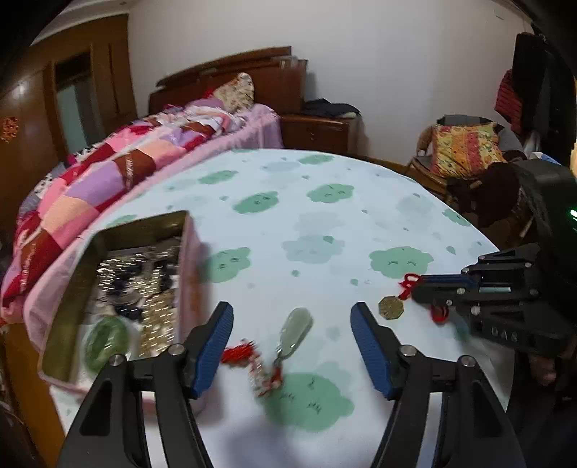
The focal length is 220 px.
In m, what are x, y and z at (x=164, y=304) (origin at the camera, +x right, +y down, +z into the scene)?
(-0.109, 0.049, 0.165)

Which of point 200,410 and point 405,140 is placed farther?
point 405,140

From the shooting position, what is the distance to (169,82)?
1706 mm

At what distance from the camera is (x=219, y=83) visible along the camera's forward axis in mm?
1492

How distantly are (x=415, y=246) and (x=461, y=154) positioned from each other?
0.946 meters

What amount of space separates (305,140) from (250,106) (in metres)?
0.510

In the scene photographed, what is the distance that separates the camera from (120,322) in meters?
0.137

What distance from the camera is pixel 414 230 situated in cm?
24.1

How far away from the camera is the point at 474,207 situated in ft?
2.238

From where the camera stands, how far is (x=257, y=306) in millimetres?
185

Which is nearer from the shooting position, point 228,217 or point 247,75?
point 228,217

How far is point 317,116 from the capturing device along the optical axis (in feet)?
4.564

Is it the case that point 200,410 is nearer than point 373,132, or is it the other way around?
point 200,410

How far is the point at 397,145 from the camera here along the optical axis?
1.545m

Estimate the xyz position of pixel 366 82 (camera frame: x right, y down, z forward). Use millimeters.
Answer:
(586, -1291, 1298)

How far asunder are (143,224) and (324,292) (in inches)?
8.45

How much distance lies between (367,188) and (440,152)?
2.972ft

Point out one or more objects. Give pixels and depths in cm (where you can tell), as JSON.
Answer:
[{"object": "coin", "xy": [390, 307], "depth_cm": 17.3}, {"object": "green bangle", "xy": [106, 342]}, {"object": "pale green pendant", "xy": [296, 333], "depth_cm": 16.1}, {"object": "pink jewelry tin", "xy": [119, 288], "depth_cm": 18.5}]
